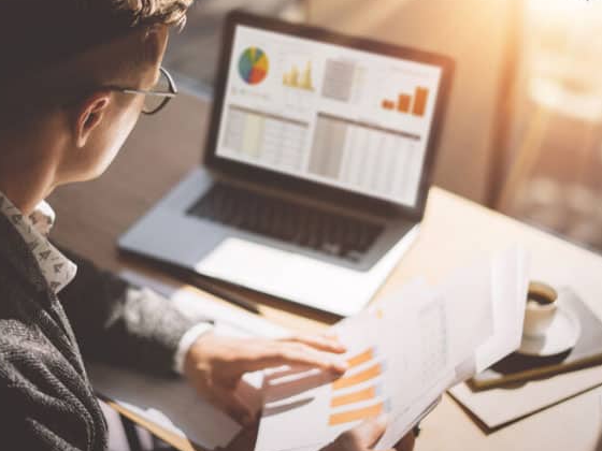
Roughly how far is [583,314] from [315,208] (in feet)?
1.68

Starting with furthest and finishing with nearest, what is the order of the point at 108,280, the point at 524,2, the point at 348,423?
the point at 524,2, the point at 108,280, the point at 348,423

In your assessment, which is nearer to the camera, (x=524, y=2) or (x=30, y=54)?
(x=30, y=54)

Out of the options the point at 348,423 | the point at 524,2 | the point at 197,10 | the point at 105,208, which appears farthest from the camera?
the point at 197,10

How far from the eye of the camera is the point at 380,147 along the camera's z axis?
1.38m

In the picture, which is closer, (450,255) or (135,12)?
(135,12)

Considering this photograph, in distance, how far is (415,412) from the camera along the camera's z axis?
0.92m

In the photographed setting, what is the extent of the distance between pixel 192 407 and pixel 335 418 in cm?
22

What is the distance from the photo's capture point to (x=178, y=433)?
1.05 m

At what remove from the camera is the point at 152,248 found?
133 cm

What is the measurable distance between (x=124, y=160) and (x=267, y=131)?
0.35m

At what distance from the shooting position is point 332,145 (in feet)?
4.60

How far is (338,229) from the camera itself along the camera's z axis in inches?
54.3

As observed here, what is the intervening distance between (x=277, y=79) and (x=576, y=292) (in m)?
0.66

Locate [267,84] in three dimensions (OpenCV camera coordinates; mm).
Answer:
(-65, -271, 1415)

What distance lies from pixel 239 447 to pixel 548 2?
1537mm

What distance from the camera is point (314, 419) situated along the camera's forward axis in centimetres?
103

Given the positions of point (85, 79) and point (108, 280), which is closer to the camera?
point (85, 79)

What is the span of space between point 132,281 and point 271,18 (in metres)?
0.55

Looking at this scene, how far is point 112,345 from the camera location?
114 cm

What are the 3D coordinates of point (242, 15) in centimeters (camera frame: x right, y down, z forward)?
(-11, -40, 141)

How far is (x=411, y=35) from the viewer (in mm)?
2075

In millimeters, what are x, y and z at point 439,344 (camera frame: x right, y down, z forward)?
(187, 161, 1011)
